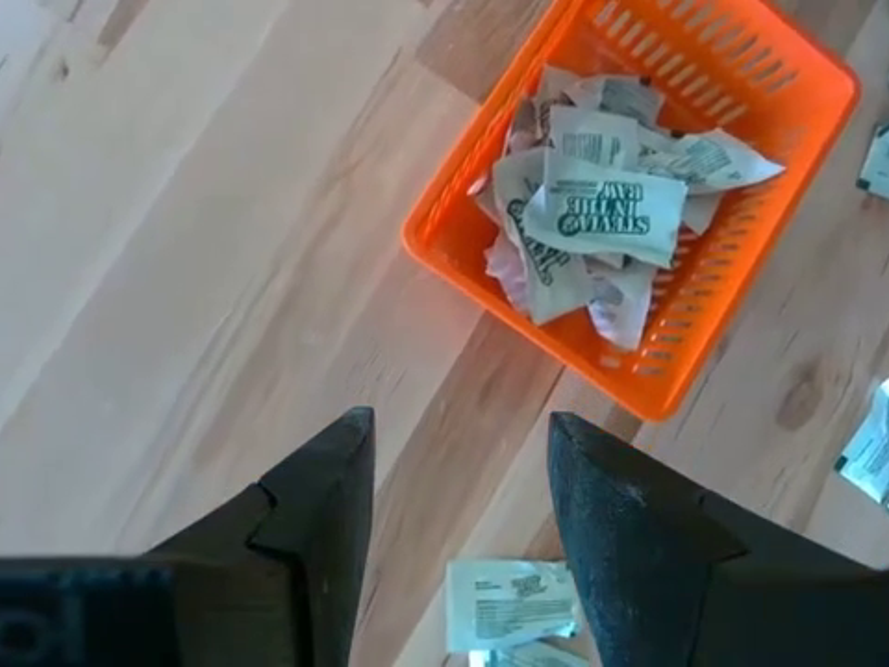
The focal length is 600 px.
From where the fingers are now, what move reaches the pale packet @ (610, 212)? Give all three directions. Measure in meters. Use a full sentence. My fingers reach the pale packet @ (610, 212) once I move 0.060 meters right, 0.025 meters up and 0.123 meters forward.
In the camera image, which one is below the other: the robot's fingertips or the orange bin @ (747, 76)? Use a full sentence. In the camera image, the robot's fingertips are below the orange bin @ (747, 76).
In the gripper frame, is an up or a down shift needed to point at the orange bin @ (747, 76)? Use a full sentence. In the gripper's own frame, the vertical direction toward the orange bin @ (747, 76) is up.
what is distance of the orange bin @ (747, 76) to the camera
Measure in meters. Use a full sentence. The orange bin appears at a camera distance of 0.240 meters.
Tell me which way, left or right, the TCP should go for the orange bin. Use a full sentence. To line up with the orange bin, the gripper must shift right.
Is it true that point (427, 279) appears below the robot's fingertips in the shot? No.
